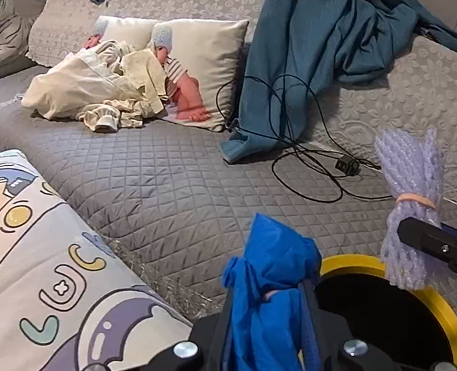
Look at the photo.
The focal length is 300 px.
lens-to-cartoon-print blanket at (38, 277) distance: 266 mm
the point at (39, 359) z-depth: 195 mm
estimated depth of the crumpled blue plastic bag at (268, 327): 89 mm
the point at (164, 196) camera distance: 620 mm
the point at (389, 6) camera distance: 860 mm
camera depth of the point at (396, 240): 182 mm
